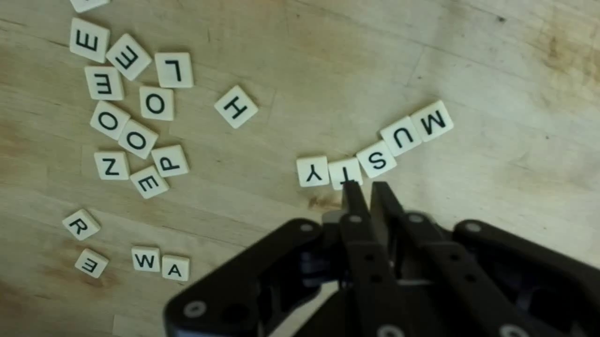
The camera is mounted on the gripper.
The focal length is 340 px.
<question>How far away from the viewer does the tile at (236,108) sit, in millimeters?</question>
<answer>Around 200 millimeters.</answer>
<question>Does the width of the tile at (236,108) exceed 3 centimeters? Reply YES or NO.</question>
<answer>NO</answer>
